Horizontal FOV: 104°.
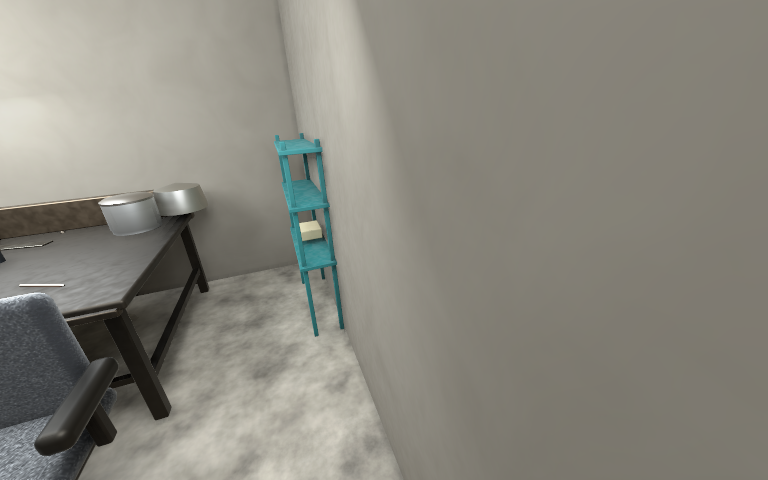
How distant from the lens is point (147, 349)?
2.159 metres

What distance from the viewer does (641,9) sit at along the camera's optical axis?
8.96 inches

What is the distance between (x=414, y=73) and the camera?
22.39 inches

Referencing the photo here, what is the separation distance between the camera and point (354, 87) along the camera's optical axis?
3.073 ft

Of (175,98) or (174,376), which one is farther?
(175,98)

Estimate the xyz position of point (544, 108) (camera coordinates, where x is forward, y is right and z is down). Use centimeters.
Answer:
(32.1, 17.1, -14.0)

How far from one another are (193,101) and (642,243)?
120.89 inches

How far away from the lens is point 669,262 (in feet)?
0.789

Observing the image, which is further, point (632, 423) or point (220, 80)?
point (220, 80)

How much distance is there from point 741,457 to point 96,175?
3.460 meters

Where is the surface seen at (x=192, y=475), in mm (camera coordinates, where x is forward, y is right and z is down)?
(1371, -871, 1071)

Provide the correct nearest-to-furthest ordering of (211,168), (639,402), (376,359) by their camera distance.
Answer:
(639,402) < (376,359) < (211,168)

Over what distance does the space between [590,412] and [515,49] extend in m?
0.418

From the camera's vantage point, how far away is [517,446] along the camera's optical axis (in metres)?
0.479

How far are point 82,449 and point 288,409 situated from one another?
2.721 ft

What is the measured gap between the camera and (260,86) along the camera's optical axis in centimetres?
260.2

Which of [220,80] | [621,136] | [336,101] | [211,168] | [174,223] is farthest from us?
[211,168]

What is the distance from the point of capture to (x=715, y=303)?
0.219 metres

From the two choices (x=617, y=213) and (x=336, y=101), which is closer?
(x=617, y=213)

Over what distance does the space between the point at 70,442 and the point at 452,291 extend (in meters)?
1.228

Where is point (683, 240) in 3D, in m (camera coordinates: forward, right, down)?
(0.229, 0.228, 0.000)

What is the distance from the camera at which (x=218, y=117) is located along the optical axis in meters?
2.576

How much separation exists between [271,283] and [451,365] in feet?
8.507
